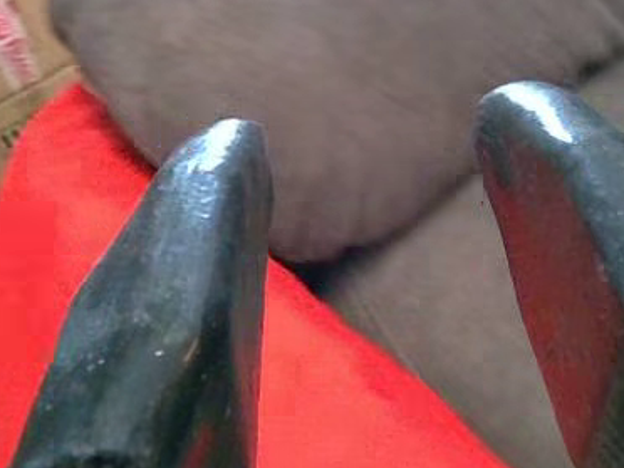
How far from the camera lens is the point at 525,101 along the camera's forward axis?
87mm

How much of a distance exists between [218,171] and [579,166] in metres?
0.04

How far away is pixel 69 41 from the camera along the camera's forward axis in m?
0.40

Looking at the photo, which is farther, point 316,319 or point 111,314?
point 316,319

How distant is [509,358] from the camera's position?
0.979ft

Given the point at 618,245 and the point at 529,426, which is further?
the point at 529,426

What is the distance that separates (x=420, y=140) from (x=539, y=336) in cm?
26.2

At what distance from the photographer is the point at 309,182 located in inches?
12.90

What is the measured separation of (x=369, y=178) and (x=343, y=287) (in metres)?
0.06

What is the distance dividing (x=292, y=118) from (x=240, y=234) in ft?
0.84

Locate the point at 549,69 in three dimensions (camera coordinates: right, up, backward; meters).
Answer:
(0.132, 0.092, -0.370)

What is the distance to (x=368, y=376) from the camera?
0.27 meters

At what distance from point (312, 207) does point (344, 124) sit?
0.141 feet

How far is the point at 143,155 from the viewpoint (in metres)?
0.37

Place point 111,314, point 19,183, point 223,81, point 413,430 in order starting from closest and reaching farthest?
point 111,314 < point 413,430 < point 223,81 < point 19,183

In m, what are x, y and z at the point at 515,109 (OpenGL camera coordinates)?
(0.027, 0.016, -0.087)

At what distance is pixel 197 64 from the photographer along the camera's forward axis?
0.33m

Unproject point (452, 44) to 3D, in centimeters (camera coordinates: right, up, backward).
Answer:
(7.2, 9.8, -34.2)

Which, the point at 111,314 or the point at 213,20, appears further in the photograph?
the point at 213,20

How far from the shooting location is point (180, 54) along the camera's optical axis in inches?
12.99

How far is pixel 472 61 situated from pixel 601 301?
0.30 metres

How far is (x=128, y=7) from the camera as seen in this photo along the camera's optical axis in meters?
0.35

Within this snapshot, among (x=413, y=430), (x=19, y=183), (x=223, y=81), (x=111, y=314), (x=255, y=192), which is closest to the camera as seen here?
(x=111, y=314)
